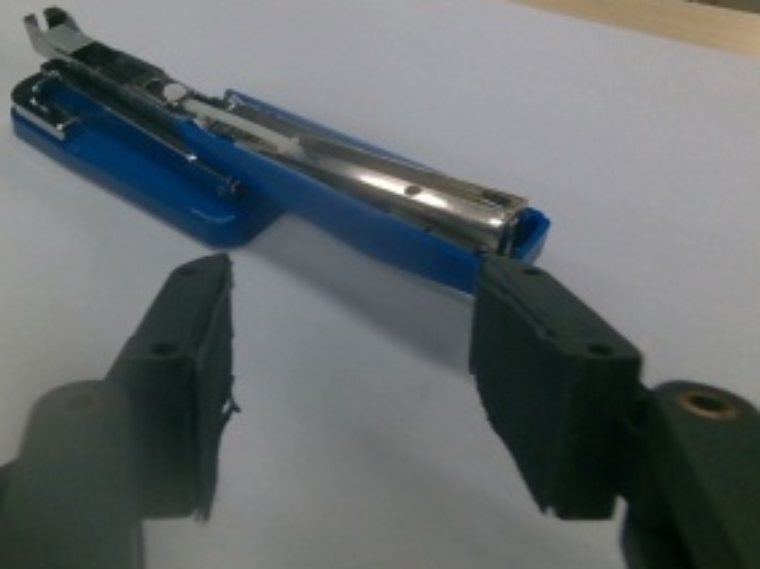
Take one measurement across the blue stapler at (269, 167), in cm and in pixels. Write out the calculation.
True size ≈ 4.4 cm
Opposite edges: (238, 244), (291, 115)
Apparent size = √((291 - 238)² + (244 - 115)²) = 139 px
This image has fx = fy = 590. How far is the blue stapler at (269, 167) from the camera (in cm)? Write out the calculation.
Depth = focal length × true size / apparent size = 590 × 4.4 / 139 = 18.7 cm
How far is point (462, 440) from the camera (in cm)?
13.9
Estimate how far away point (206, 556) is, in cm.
12.4
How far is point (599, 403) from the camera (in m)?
0.070
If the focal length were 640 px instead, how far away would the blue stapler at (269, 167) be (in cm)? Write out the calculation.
Depth = focal length × true size / apparent size = 640 × 4.4 / 139 = 20.3 cm
